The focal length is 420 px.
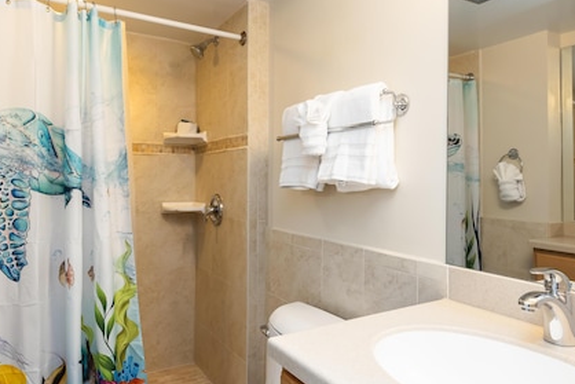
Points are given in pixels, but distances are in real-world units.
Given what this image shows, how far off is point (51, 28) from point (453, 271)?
1.65 meters

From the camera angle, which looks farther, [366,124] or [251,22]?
[251,22]

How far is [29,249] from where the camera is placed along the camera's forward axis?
1.55 meters

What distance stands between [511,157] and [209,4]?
5.70 feet

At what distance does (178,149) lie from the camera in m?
2.85

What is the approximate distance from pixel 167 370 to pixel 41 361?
1.34 meters

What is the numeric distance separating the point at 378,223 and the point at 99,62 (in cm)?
124

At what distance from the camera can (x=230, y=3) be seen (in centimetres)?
216

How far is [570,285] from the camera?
0.89 m

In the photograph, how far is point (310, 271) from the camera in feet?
5.89

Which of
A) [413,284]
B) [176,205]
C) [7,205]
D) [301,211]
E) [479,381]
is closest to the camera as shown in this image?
[479,381]

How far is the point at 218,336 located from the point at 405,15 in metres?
2.04

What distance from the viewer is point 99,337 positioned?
167 cm

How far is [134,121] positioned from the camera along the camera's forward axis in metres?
2.69

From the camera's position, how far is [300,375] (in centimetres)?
80

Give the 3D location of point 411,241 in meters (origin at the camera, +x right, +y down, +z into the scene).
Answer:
(0.40, 0.16, 1.31)

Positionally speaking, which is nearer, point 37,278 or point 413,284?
point 413,284

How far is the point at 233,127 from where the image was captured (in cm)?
228

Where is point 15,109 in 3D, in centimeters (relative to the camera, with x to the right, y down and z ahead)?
(-97, -30, 154)

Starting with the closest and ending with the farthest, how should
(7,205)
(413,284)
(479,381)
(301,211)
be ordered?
(479,381) < (413,284) < (7,205) < (301,211)

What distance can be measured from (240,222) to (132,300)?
67 centimetres

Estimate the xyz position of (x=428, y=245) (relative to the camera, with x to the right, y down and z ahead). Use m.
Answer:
(0.43, 0.16, 1.26)

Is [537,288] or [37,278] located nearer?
[537,288]
